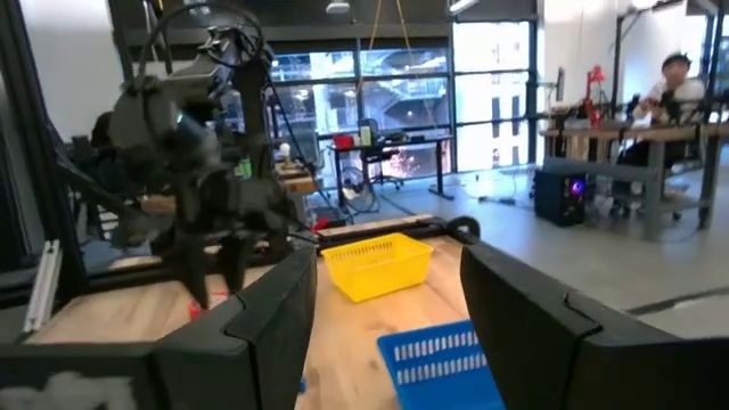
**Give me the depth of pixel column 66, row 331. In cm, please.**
Its depth is about 52.9cm.

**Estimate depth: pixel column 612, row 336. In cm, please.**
The camera is 6.1cm from pixel column 612, row 336.

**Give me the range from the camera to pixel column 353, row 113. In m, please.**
Pixel column 353, row 113 sits about 4.420m away.

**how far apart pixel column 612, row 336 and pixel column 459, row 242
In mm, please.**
My estimate is 723mm.

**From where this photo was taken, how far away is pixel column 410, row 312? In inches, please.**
Close to 20.0in.

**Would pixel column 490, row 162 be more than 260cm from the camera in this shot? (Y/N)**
Y

